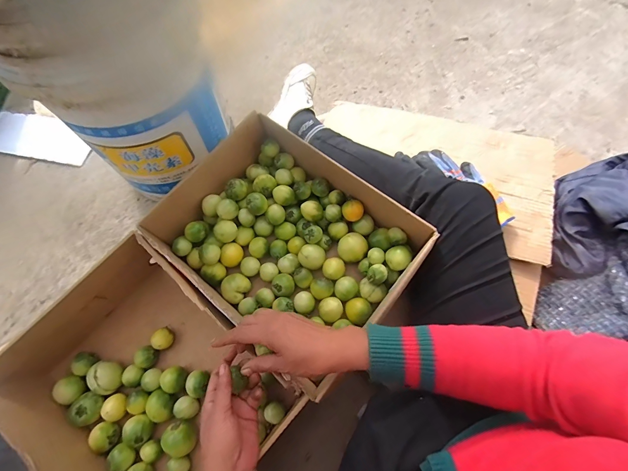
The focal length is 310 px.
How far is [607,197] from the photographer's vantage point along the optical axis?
518 mm

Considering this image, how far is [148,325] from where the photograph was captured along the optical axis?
0.52m

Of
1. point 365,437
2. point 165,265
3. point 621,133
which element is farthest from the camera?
point 621,133

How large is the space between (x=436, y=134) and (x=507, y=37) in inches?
23.09

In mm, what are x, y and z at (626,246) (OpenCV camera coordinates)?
(520, 19, 516)

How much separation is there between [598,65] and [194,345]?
123.4cm

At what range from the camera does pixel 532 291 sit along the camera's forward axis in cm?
52.0

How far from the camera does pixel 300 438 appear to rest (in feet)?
1.60

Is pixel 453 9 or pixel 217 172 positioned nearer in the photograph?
pixel 217 172

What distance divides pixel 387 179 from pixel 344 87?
48.1 cm

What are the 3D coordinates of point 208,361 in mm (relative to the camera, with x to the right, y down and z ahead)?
(-168, 202, 496)

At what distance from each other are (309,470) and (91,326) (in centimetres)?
40.1

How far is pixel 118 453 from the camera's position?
42.3 centimetres

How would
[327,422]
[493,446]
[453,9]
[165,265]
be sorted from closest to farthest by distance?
[493,446] < [165,265] < [327,422] < [453,9]

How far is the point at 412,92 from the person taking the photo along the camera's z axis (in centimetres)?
84.0

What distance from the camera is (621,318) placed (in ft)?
1.59

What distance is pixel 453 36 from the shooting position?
932mm

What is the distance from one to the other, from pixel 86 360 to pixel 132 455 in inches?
6.15

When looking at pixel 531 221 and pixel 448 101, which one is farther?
pixel 448 101

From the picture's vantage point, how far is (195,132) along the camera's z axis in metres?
0.58

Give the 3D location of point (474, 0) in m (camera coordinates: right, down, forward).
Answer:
(0.520, -0.761, 1.002)

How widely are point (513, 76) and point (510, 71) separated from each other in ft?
0.07

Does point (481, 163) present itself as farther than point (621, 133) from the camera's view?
No
